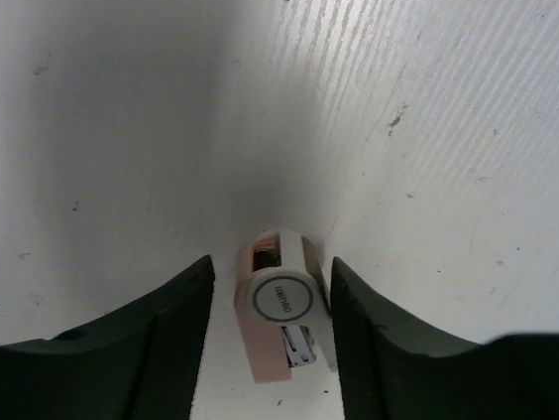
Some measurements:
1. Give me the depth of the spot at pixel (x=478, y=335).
187 mm
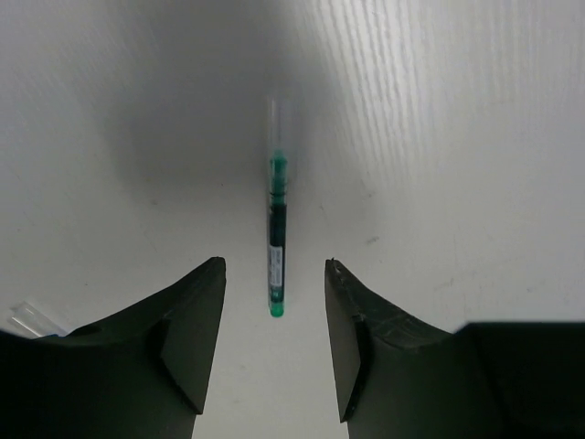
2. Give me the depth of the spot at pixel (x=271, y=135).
182 mm
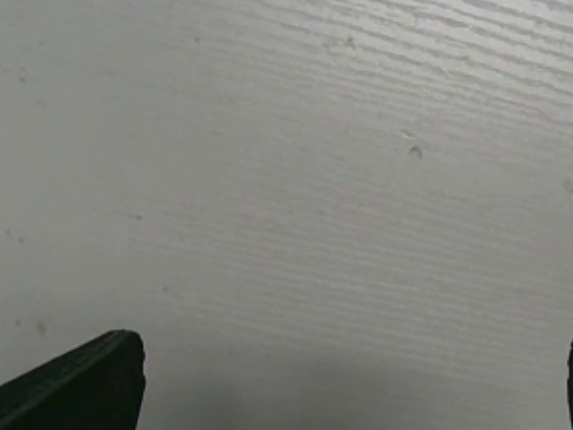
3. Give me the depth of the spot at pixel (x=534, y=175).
257 mm
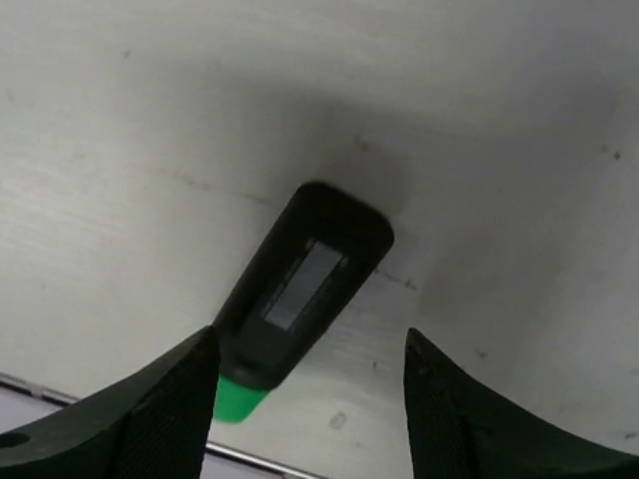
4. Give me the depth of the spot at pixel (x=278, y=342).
147 mm
